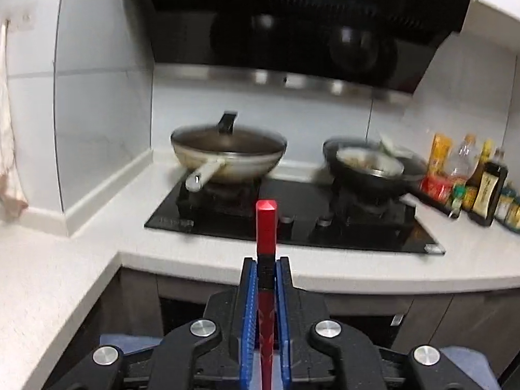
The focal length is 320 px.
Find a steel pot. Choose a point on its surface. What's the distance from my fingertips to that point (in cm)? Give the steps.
Where the fingertips would meet: pixel (265, 266), depth ~ 13.1 cm
Steel pot: pixel (226, 154), depth ~ 75.7 cm
Ahead = object depth - fingertip depth = 75.7 - 13.1 = 62.6 cm
Right of the fingertips ~ -9.4 cm
Down from the fingertips ~ -10.4 cm
Total distance = sqrt(ahead**2 + right**2 + down**2) = sqrt(62.6**2 + (-9.4)**2 + (-10.4)**2) = 64.2 cm
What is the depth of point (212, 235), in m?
0.718
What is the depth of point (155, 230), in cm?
70.7
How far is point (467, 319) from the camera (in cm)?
69.2
